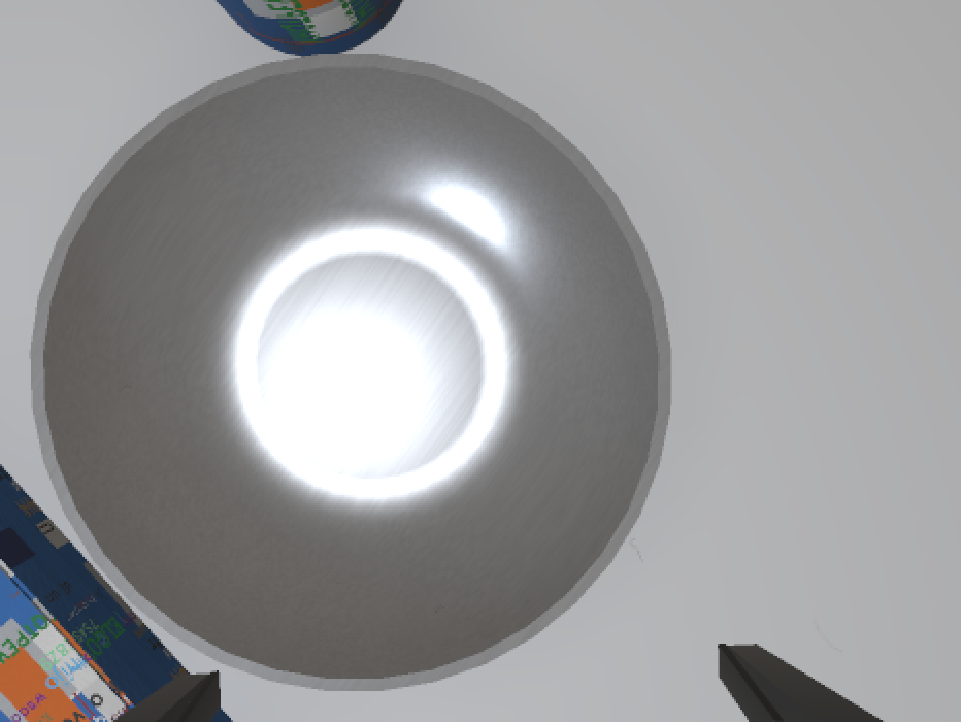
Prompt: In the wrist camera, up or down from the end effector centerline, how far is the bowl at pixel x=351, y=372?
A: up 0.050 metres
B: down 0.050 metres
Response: A

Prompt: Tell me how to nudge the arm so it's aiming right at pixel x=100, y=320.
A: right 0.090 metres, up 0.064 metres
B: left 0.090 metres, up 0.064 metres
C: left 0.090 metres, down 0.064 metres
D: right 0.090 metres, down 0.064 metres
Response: B

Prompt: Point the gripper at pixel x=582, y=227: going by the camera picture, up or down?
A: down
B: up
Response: B

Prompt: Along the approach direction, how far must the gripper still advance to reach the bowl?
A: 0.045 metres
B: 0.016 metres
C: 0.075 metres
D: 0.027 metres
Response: C

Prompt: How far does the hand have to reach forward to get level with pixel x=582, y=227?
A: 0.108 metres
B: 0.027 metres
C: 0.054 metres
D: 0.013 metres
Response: C

